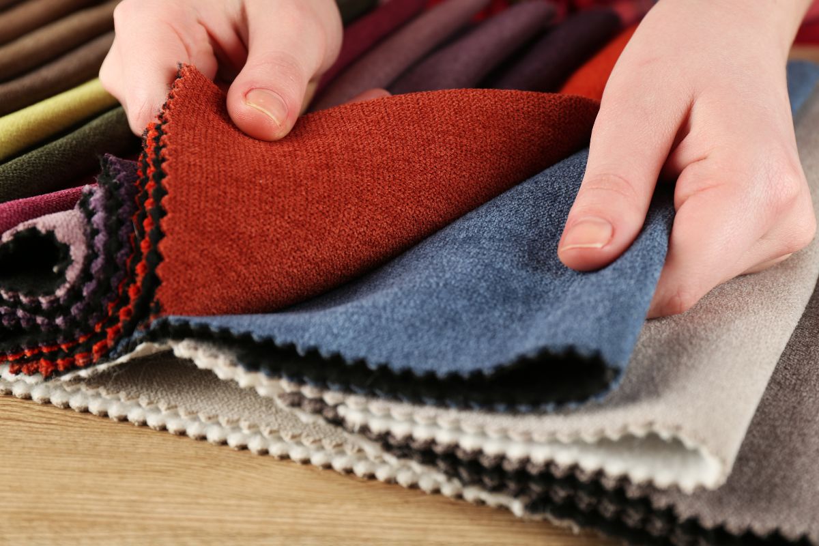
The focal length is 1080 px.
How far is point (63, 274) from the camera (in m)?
0.277
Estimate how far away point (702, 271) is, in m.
0.284
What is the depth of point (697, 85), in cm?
30.7
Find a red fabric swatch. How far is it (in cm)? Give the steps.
Location: (336, 185)
Edge pixels: (159, 244), (594, 116)
Span in the image = √((594 - 159)² + (244 - 116)²) = 453 px
Physical span ≈ 12.5 cm
Depth = focal length · physical span / span in the image = 1080 · 12.5 / 453 = 29.8 cm
